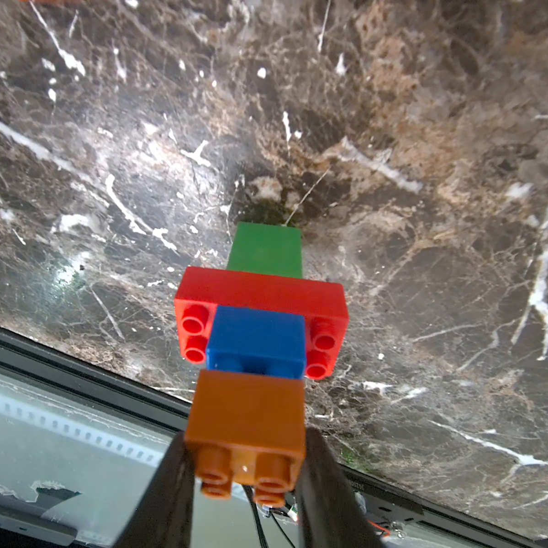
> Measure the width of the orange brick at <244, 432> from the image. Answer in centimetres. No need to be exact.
Somewhere near 3 centimetres.
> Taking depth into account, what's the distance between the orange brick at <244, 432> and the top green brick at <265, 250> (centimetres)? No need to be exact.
Looks like 8 centimetres.
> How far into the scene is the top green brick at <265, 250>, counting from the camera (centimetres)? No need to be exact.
Depth: 14 centimetres.
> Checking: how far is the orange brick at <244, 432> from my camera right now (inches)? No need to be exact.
Close to 3 inches.
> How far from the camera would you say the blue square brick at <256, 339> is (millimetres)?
Estimated at 102 millimetres.
